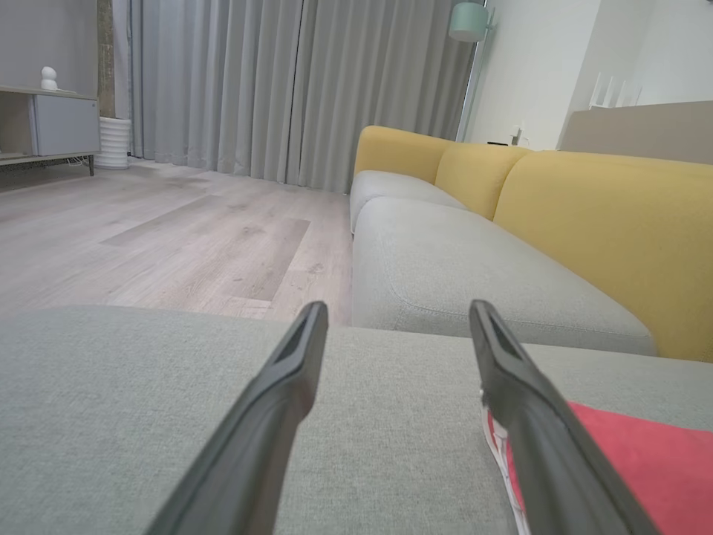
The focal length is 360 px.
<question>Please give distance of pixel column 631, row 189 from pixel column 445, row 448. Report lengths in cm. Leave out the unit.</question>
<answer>92</answer>
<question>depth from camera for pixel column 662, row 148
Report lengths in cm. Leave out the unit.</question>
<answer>110</answer>
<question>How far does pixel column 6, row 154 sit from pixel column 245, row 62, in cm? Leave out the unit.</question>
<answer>196</answer>
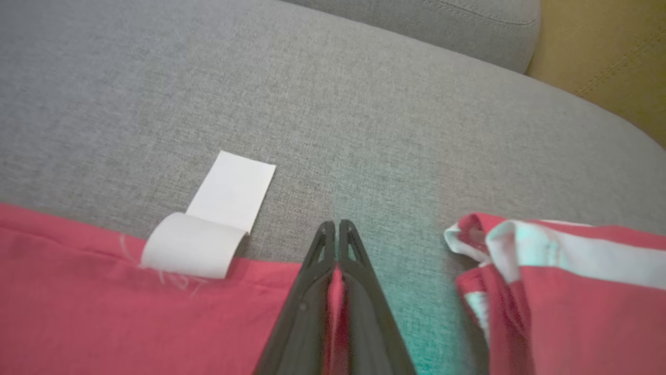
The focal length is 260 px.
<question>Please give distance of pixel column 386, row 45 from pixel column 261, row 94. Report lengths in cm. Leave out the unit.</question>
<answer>10</answer>
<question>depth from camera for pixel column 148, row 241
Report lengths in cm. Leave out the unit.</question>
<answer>8</answer>
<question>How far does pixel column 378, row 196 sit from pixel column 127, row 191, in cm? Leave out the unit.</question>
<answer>10</answer>
